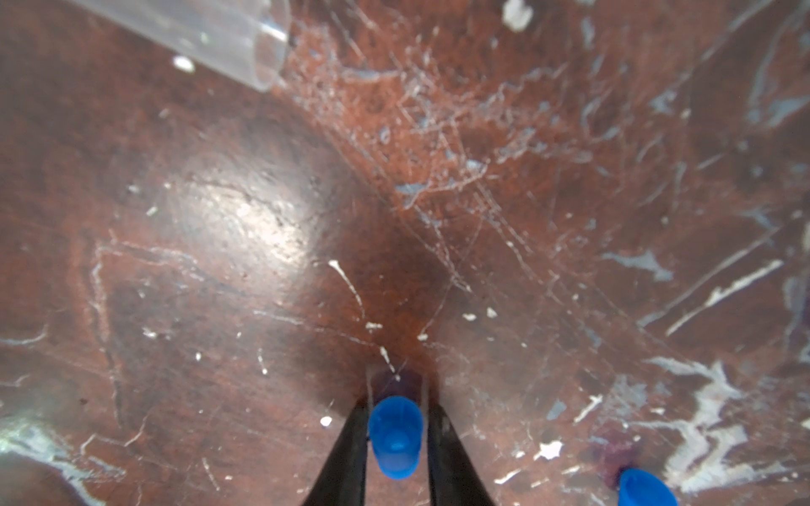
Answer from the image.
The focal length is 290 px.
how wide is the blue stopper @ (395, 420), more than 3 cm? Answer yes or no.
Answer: No.
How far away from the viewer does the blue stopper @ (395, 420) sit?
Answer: 85 mm.
